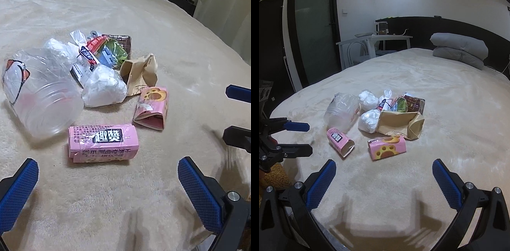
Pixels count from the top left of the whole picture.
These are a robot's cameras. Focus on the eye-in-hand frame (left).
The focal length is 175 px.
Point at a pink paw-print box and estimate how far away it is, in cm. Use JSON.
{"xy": [151, 107], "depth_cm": 20.3}
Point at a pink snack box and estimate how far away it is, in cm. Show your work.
Pixel: (103, 144)
Edges: (68, 145), (138, 142)
Size in the image = sqrt((138 - 68)^2 + (145 - 142)^2) = 70 px
Physical size ≈ 6.5 cm
Depth = focal length * physical size / size in the image = 175 * 6.5 / 70 = 16.2 cm
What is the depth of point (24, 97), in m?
0.137
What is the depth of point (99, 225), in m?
0.142
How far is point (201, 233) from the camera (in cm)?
16.6
